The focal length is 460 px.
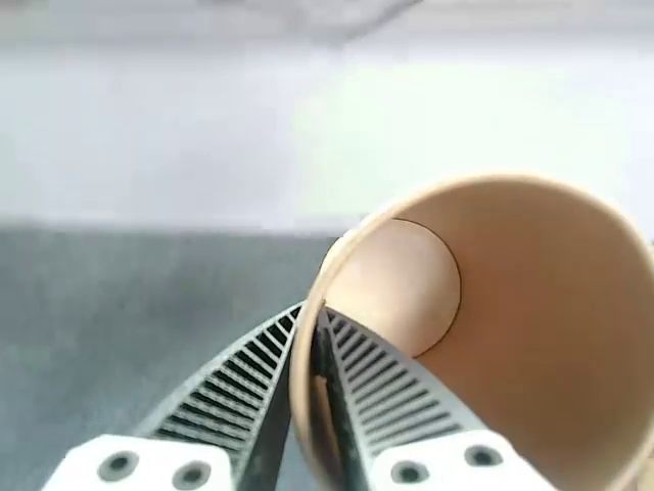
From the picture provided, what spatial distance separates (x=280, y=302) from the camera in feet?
1.550

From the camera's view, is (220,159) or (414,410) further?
(220,159)

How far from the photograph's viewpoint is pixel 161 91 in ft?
1.234

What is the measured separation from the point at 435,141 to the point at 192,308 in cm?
28.7

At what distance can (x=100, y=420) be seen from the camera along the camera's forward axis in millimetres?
403

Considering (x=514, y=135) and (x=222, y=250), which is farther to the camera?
(x=222, y=250)

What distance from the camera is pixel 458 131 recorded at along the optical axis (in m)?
0.395

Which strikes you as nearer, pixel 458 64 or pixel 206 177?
pixel 458 64

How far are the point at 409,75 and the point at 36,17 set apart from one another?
273mm

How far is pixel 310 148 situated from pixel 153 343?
23.9 cm

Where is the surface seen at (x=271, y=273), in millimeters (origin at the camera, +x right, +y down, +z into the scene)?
(-59, 30, 495)

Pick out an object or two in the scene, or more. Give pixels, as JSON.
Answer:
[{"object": "paper cup", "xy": [491, 339]}]

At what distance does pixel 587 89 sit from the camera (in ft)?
1.179

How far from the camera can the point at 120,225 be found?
1.679ft

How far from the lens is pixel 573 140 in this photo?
0.399 metres

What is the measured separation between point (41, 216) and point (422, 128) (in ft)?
1.353

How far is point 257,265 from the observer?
503 millimetres

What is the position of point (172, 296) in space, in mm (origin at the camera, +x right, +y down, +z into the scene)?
(-160, 53, 482)
